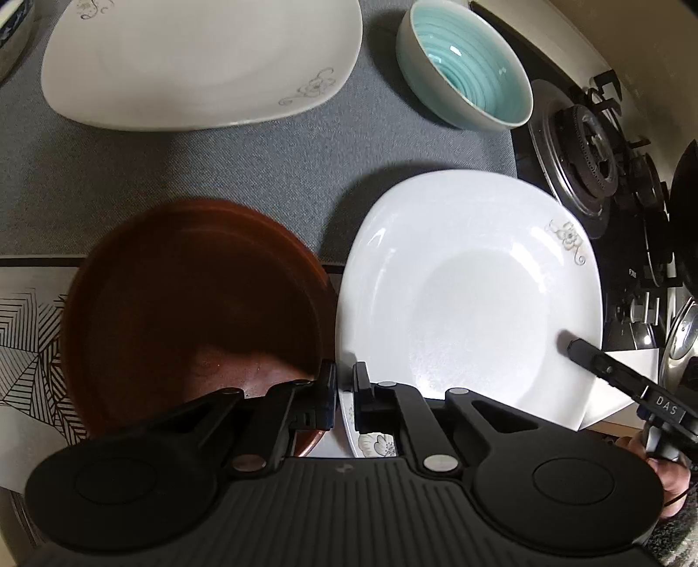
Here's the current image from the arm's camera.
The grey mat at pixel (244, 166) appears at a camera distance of 0.15 meters.
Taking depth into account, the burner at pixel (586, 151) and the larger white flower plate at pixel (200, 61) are 0.34 meters apart.
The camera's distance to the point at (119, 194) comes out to 0.13 meters.
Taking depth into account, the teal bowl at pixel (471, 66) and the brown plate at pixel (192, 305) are 0.26 meters apart.
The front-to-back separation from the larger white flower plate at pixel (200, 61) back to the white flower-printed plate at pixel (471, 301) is 0.06 meters.
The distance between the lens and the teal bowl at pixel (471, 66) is 0.20 meters.
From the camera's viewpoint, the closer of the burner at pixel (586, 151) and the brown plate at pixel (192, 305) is the brown plate.
